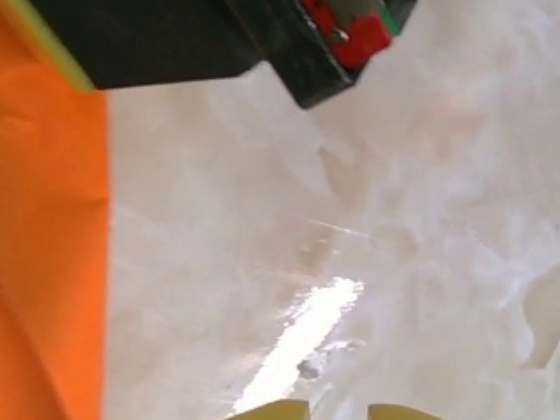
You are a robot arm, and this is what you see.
From where the picture was taken, point (112, 415) is about seventeen centimetres away.
Point (338, 313) has a depth from the camera of twenty centimetres.
When point (539, 80) and point (71, 249) are compared by camera distance, the farther is point (539, 80).
Point (253, 4) lies at a distance from point (338, 313) of about thirteen centimetres.
In this photo, of point (0, 135) and point (253, 4), the more distant one is point (0, 135).
The picture puts point (511, 2) at a depth of twenty-four centimetres.
